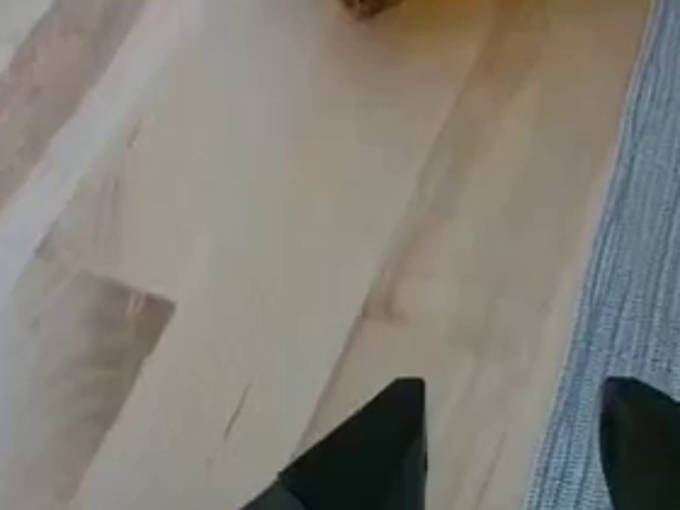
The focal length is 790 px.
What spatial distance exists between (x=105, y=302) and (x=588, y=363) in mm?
126

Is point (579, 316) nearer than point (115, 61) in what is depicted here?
Yes

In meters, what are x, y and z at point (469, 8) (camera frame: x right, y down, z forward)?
(0.040, -0.075, 0.239)

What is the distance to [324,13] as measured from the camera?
247 millimetres

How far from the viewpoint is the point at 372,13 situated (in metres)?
0.24

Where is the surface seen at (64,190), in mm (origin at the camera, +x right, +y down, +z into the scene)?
(-77, -18, 235)

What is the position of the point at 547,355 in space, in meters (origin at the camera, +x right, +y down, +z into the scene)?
(0.051, 0.025, 0.188)

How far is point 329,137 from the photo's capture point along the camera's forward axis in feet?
0.74

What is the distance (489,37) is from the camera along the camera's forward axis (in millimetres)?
233

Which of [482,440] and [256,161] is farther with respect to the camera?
[256,161]

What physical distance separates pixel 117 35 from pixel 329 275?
0.361ft

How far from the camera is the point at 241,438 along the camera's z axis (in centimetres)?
19.4

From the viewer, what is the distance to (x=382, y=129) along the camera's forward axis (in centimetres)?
22.5

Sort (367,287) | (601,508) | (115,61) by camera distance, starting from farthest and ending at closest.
(115,61), (367,287), (601,508)

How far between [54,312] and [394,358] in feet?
0.30

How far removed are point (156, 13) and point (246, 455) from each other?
0.475ft

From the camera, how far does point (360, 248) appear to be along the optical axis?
21.0 centimetres

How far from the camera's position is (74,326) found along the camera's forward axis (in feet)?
0.71

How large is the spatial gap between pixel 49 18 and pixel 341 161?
11.2cm

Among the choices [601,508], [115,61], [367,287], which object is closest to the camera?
[601,508]

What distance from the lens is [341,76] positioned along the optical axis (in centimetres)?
23.6
